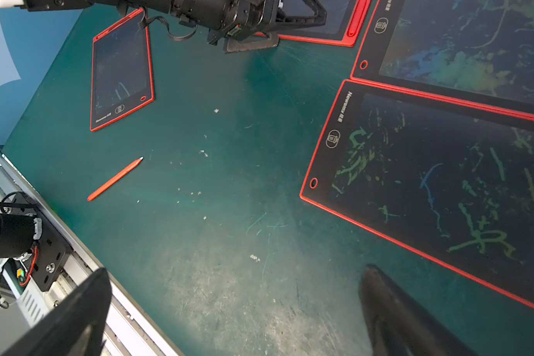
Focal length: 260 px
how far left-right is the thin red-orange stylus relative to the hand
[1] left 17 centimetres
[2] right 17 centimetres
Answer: 1
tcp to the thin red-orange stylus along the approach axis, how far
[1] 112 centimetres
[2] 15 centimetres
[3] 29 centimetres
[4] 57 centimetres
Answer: 3
